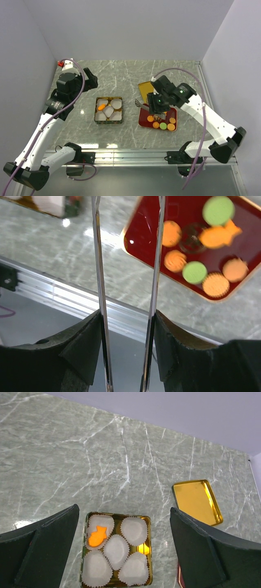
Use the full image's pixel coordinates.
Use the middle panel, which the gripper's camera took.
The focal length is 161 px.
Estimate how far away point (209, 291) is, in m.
0.320
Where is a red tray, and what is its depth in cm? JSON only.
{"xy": [142, 227], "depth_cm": 30.2}
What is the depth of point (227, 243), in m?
0.271
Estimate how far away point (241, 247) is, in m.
0.285
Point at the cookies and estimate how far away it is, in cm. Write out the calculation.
Pixel: (195, 272)
Edge pixels: (186, 281), (202, 264)
Apparent size = √((202 − 186)² + (281 − 264)²) = 23 px
Actual size ≈ 4.4 cm
Depth = focal length × actual size ÷ apparent size = 161 × 4.4 ÷ 23 = 30.8 cm
